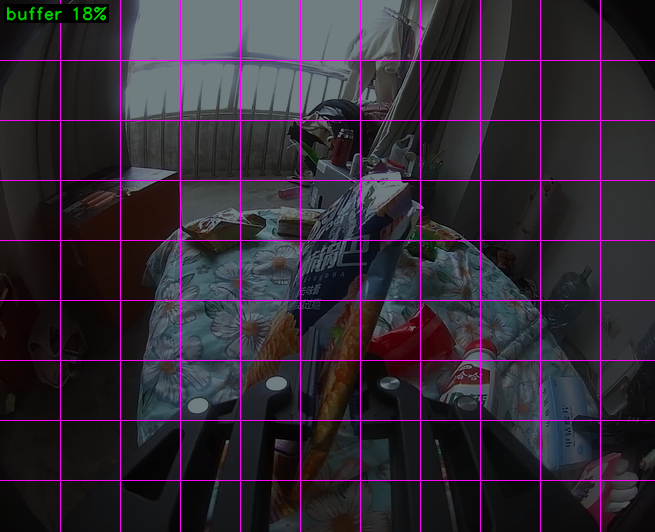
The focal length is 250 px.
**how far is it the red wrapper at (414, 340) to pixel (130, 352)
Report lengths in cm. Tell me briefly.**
Approximately 86.3 cm.

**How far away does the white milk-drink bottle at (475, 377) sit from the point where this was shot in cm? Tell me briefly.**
Looks like 18.2 cm.

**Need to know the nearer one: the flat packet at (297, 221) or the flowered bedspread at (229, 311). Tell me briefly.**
The flowered bedspread is closer.

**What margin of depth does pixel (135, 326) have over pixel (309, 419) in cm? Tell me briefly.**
Depth difference is 63.4 cm.

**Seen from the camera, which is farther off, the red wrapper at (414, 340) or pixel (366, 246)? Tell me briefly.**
Farther: the red wrapper at (414, 340)

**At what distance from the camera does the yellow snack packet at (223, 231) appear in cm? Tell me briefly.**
Somewhere near 32.0 cm.

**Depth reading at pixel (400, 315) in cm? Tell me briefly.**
28.0 cm or so.

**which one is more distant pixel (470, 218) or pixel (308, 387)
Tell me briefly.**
Pixel (470, 218) is the farther one.

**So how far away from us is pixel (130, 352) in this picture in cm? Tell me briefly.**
I'd say 62.4 cm.

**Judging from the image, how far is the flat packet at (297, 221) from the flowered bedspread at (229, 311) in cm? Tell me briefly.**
They're about 18.1 cm apart.

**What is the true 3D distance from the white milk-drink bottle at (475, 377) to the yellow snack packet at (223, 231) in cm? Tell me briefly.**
Close to 34.0 cm.

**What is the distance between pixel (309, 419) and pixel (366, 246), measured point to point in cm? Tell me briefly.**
I get 7.3 cm.

